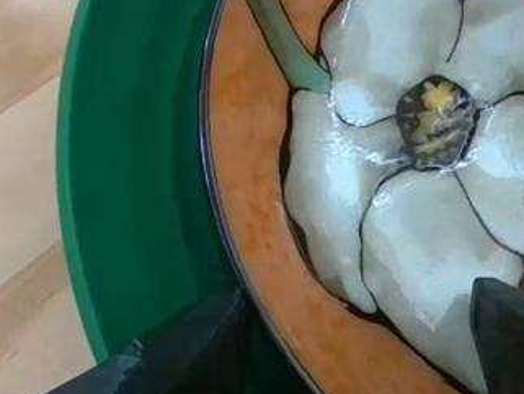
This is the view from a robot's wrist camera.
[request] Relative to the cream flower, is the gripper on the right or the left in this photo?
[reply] left
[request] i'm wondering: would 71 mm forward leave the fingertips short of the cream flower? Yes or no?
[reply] no
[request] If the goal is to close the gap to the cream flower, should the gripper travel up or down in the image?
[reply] up
